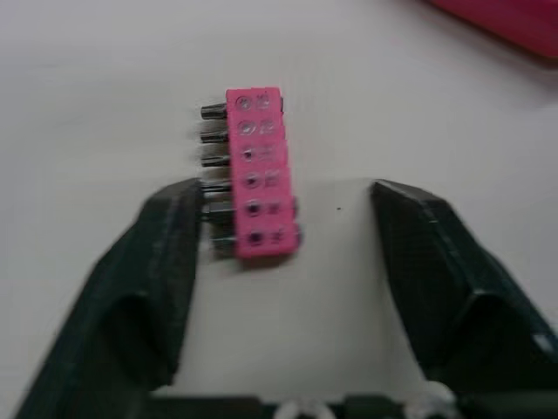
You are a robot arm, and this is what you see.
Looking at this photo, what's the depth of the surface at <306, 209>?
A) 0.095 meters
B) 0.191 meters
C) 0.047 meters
A
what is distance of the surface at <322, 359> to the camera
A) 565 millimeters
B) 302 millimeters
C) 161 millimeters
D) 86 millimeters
D
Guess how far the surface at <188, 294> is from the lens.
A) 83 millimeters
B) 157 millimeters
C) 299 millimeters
A
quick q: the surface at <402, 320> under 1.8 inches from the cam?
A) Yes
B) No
B
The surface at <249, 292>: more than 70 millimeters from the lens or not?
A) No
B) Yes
B
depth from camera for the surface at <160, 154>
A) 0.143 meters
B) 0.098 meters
B
